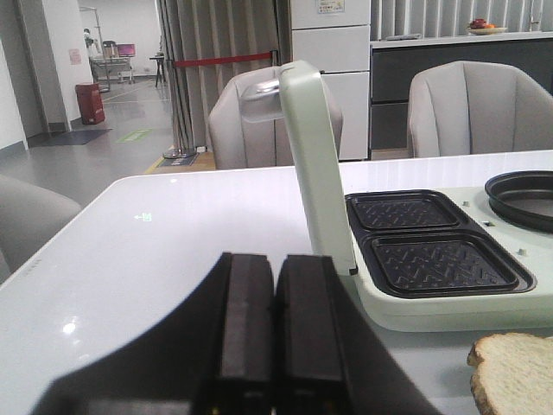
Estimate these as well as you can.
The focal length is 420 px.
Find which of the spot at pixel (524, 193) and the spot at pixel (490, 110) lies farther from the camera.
The spot at pixel (490, 110).
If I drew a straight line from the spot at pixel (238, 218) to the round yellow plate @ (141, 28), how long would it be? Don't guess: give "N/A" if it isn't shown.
N/A
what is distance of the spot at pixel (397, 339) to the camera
0.393 metres.
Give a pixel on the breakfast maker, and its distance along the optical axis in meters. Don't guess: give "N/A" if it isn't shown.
(450, 303), 0.350 metres
